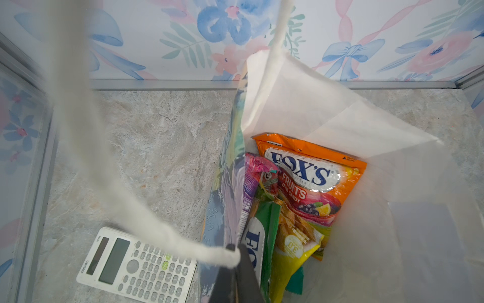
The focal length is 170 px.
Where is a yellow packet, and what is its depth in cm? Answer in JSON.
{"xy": [298, 239], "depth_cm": 16.7}
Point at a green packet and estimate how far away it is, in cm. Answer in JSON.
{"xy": [259, 235], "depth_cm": 16.2}
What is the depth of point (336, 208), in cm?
19.9
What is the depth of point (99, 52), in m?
0.33
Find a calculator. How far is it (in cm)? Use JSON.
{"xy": [126, 267], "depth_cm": 26.8}
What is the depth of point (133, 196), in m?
0.31
